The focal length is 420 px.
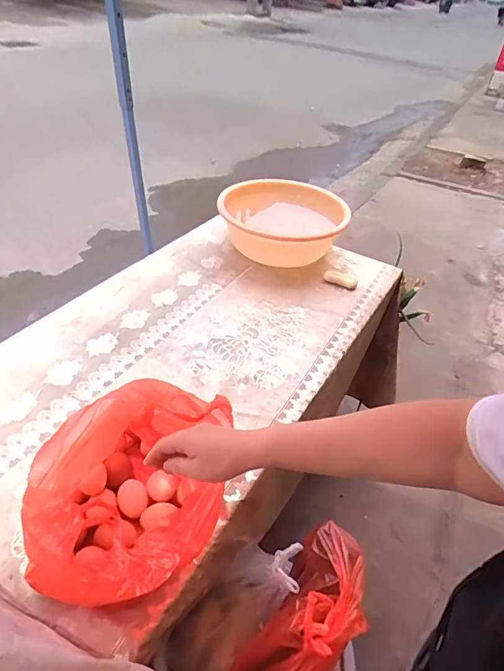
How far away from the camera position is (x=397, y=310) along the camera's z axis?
1.280 meters

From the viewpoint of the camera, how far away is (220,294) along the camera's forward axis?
107.8 cm

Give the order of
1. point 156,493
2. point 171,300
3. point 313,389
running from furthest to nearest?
point 171,300, point 313,389, point 156,493

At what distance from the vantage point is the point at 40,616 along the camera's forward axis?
1.687 ft

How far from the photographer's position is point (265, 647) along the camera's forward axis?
0.652 metres

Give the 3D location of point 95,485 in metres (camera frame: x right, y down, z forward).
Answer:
(-0.226, 0.216, 0.610)

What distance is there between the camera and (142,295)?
3.441ft

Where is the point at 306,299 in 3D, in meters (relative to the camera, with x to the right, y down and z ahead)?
(0.142, -0.094, 1.095)

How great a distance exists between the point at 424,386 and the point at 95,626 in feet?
5.953

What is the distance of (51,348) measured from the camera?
0.957 m

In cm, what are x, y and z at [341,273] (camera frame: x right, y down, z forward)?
(25.4, -17.6, 119.9)

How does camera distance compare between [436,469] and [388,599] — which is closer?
[436,469]

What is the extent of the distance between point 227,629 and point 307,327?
2.037ft

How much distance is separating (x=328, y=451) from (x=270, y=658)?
1.448 feet

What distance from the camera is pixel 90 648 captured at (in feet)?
1.641

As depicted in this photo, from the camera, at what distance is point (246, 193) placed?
4.494 feet

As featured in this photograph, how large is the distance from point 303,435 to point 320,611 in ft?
1.366

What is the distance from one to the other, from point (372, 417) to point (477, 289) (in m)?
2.482

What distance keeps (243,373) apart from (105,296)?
39.1 centimetres

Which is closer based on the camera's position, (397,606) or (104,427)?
(104,427)

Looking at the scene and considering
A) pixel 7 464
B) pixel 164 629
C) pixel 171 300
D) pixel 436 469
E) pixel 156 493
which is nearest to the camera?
pixel 436 469

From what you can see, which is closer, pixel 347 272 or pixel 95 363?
pixel 95 363

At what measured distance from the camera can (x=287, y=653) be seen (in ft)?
2.103
